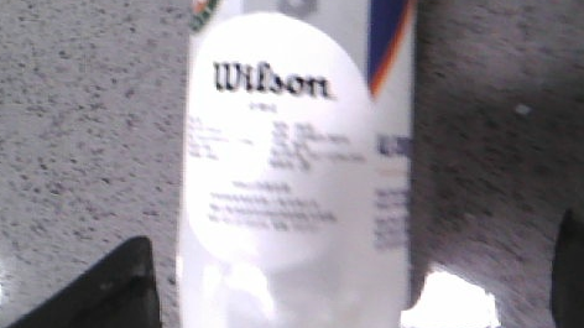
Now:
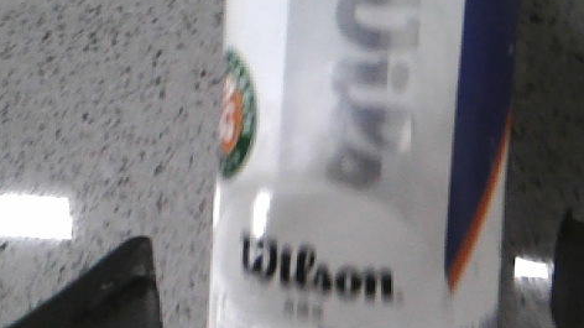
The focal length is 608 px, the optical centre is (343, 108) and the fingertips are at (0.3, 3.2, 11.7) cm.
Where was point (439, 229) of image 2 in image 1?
[362, 50]
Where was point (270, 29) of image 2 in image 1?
out of view
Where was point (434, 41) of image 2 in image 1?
out of view
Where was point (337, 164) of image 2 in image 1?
out of view
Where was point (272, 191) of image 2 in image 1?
[237, 23]
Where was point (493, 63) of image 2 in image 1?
out of view
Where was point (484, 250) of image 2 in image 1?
[397, 84]
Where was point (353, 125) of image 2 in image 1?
out of view
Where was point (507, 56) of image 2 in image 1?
out of view
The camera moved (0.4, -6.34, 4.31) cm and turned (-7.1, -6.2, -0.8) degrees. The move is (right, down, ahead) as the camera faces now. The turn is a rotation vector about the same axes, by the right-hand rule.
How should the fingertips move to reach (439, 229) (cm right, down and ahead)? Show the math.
In image 1: (362, 50)
Lens distortion: small
With the camera's turn undone = (362, 50) rotated by (7.1, 6.2, 0.8) degrees = (431, -28)
Disparity in y = -28 − 229 = -257 px
Pixels from centre = -28 − 108 = -136 px
Depth = (focal length × move down − pixels from centre × move ahead) / disparity = (608 × (-6.34) − (-136) × 4.31) / (-257) = (-3854.72 − (-586.16)) / (-257) = -3268.56 / (-257) = 12.7 cm
Right of the camera = (x − centre x) × depth / focal length = (439 − 343) × 12.7 / 608 = 2.0 cm
Down from the camera = (y − centre y) × depth / focal length = (229 − 108) × 12.7 / 608 = 2.5 cm
From the fingertips = (right, down, depth) − fingertips = (2.0, 2.5, 12.7) − (0.3, 3.2, 11.7) = (1.7, -0.7, 1.0) cm
If I closed now, would that point be between the fingertips? maybe
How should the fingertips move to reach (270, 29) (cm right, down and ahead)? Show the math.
In image 1: out of view, so can't triangulate
Depth ≈ 13.1 cm
Right of the camera = (x − centre x) × depth / focal length = (270 − 343) × 13.1 / 608 = -1.6 cm
Down from the camera = (y − centre y) × depth / focal length = (29 − 108) × 13.1 / 608 = -1.7 cm
From the fingertips = (right, down, depth) − fingertips = (-1.6, -1.7, 13.1) − (0.3, 3.2, 11.7) = (-1.9, -4.9, 1.4) cm
If I closed now, would that point be between the fingertips? no
